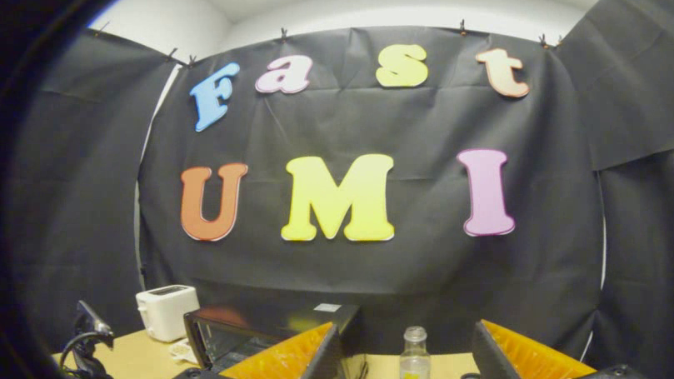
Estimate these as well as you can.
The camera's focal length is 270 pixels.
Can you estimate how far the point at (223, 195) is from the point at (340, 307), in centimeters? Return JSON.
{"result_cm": 61.2}
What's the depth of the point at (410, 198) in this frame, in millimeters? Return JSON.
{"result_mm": 775}
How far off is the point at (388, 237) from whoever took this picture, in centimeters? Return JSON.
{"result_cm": 76.0}
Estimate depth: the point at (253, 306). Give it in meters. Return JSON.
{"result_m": 0.538}
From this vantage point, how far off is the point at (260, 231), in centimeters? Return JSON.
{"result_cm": 85.3}
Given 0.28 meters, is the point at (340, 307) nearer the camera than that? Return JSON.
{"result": false}
